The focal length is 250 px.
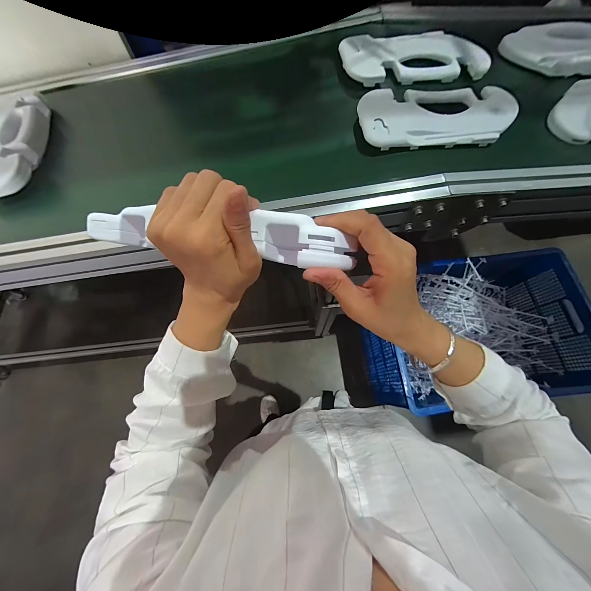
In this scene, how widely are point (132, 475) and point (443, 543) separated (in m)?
0.266

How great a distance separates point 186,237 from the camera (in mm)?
167

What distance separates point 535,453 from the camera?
23.7 cm

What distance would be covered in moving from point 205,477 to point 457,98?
2.157ft

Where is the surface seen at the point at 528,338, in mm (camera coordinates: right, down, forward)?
(1041, 192, 1124)

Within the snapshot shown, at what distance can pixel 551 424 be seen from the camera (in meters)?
0.251

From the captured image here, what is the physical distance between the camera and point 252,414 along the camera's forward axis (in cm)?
138.3

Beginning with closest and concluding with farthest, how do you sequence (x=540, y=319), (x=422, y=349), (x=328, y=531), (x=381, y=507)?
1. (x=328, y=531)
2. (x=381, y=507)
3. (x=422, y=349)
4. (x=540, y=319)

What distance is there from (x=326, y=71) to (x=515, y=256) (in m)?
1.424

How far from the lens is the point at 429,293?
106.4 cm

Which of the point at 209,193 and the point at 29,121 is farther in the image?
the point at 29,121

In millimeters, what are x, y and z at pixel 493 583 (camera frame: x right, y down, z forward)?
(115, 168, 147)

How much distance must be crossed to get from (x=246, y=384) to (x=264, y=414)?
7.57 inches

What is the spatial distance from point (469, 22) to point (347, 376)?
1.355 metres

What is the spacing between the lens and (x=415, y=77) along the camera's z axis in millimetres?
460

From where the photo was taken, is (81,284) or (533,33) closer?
(533,33)

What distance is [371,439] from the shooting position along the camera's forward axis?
256mm

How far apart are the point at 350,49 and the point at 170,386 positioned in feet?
2.064

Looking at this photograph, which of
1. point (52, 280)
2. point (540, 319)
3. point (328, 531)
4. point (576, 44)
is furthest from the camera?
point (52, 280)

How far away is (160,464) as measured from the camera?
0.254 m

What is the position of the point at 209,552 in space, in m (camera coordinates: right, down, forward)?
(-0.062, 0.184, 0.181)

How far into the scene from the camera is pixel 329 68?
0.490 meters

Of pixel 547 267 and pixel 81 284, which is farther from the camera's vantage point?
pixel 81 284
